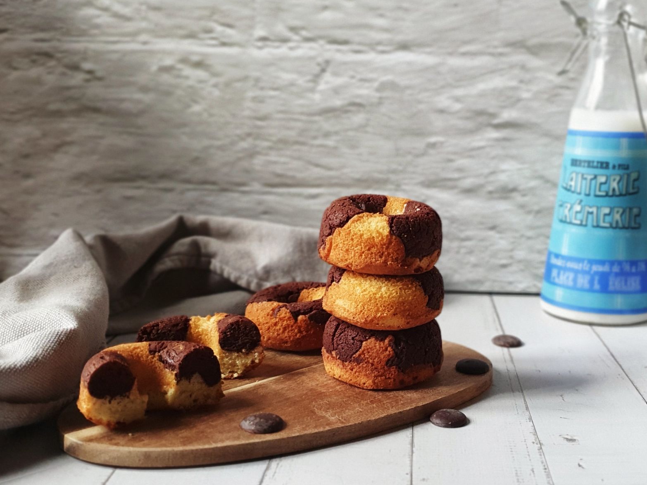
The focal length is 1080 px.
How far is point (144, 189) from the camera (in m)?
0.888
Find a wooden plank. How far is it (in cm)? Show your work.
Position in the image: (281, 395)
Edge pixels: (65, 449), (490, 379)
Size in the image = sqrt((490 - 65)^2 + (449 - 379)^2) = 431 px
Actual size ≈ 23.6 cm
Distance = focal length * actual size / size in the image = 1080 * 23.6 / 431 = 59.1 cm
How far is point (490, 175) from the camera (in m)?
0.884
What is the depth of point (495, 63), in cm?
86.1
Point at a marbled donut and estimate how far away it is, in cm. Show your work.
Position in the image: (147, 380)
Edge pixels: (80, 393), (220, 367)
Size in the image = sqrt((220 - 80)^2 + (393 - 367)^2) = 142 px
Actual size ≈ 7.8 cm
Distance = focal length * actual size / size in the image = 1080 * 7.8 / 142 = 59.3 cm
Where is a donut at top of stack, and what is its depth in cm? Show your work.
Position in the image: (381, 235)
Edge pixels: (320, 230), (441, 238)
Size in the image = sqrt((441 - 320)^2 + (238 - 230)^2) = 121 px
Actual size ≈ 6.9 cm
Distance = focal length * actual size / size in the image = 1080 * 6.9 / 121 = 61.6 cm
